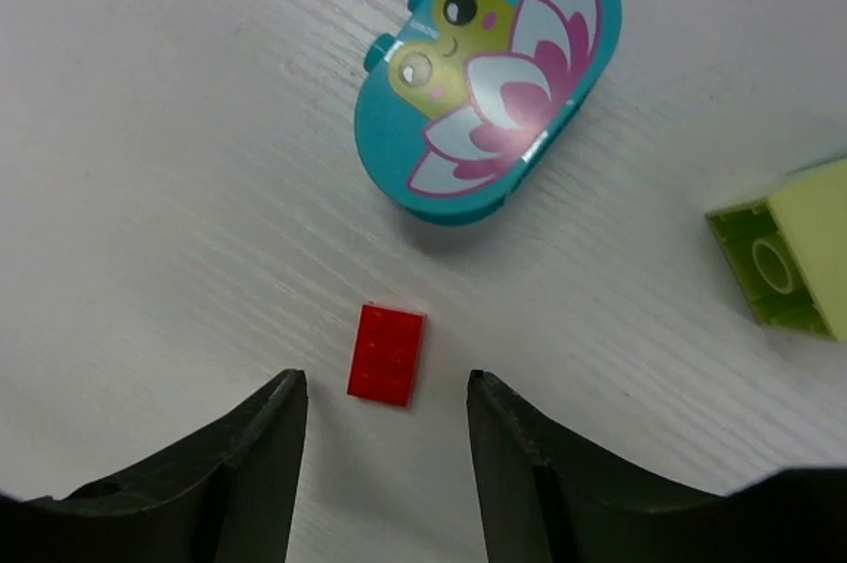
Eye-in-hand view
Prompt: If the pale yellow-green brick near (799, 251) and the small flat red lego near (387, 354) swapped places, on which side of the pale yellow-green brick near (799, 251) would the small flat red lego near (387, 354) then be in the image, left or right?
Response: Right

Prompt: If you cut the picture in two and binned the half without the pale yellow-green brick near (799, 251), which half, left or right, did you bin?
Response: Left

